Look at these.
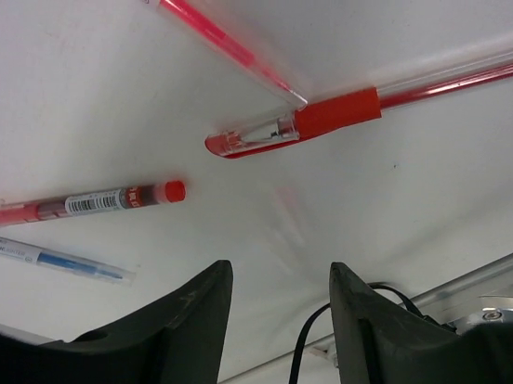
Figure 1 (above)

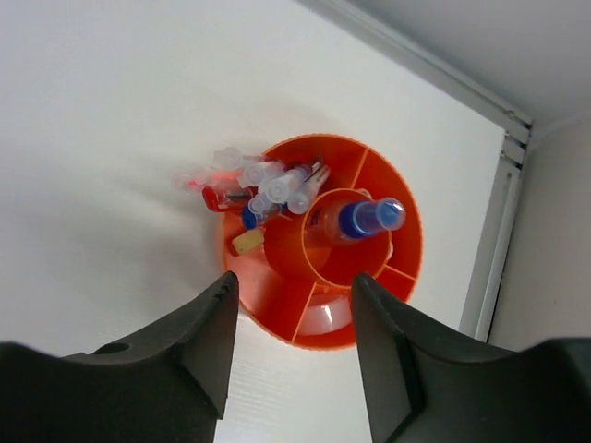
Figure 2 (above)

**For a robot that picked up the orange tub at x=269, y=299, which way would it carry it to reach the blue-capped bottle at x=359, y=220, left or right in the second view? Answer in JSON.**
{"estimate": "right"}

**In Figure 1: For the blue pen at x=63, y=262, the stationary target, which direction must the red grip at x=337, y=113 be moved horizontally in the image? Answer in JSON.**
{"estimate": "left"}

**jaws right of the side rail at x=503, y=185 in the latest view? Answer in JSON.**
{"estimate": false}

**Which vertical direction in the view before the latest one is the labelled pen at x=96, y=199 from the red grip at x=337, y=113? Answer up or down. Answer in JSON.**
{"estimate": "down"}

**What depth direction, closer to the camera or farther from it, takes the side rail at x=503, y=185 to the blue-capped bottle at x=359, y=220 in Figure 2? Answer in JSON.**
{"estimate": "closer"}

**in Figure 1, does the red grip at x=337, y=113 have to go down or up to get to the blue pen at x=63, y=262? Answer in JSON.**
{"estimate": "down"}

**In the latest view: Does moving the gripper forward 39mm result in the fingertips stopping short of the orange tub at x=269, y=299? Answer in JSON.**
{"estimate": true}

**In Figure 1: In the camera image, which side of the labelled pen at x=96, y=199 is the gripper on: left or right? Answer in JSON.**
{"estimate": "right"}

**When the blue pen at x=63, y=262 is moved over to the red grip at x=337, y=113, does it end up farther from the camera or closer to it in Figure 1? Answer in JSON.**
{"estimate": "closer"}

